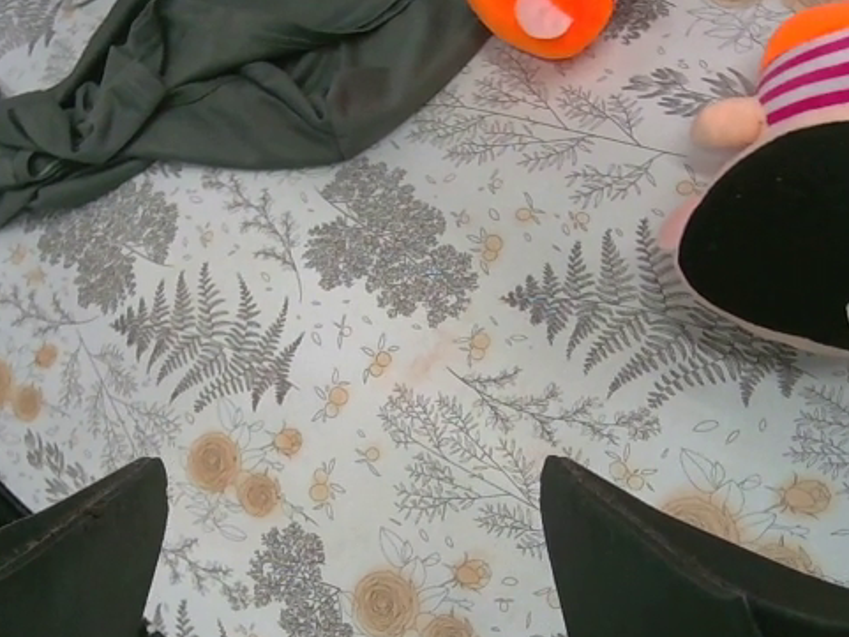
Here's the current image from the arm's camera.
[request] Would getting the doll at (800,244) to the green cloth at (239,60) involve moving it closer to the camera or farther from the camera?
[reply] farther
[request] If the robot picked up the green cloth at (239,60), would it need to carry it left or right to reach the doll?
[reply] right
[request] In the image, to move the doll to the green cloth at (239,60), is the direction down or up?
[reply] up
